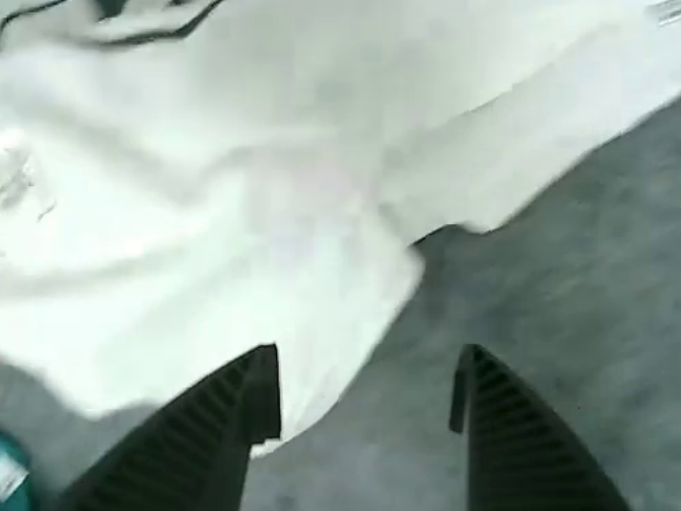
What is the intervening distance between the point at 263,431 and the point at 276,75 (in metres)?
0.164

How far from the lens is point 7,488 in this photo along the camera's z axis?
0.260 meters

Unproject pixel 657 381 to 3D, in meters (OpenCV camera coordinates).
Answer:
(0.123, 0.049, 0.244)

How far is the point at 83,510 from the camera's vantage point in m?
0.082

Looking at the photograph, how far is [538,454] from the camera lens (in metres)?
0.094

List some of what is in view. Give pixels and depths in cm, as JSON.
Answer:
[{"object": "white shirt", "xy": [222, 162], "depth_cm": 24.8}]

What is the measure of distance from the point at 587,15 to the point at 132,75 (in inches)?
6.95

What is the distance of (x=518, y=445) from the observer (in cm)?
9.6

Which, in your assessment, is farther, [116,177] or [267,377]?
[116,177]

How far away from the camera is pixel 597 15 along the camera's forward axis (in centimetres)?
23.0

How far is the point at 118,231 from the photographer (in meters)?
0.247

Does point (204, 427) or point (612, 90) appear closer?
point (204, 427)

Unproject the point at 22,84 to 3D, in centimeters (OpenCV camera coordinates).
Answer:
(-12.8, -6.9, 24.3)

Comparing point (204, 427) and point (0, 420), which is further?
point (0, 420)

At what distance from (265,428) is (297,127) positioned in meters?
0.152

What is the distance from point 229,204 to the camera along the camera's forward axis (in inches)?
9.70

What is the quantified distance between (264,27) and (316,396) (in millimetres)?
150

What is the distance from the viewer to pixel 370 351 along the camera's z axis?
254 millimetres
